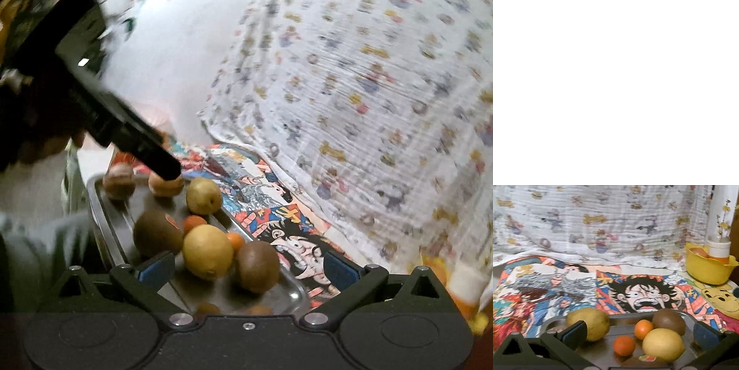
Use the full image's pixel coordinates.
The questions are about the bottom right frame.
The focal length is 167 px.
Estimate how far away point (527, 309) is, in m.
0.271
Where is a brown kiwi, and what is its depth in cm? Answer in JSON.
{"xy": [668, 321], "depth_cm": 27.7}
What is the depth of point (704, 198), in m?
0.551
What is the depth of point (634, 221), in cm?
51.4
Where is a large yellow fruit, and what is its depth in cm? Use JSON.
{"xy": [663, 343], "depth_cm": 22.2}
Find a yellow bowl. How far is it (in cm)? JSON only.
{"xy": [710, 269], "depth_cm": 50.5}
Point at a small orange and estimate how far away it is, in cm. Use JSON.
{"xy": [643, 329], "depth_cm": 27.5}
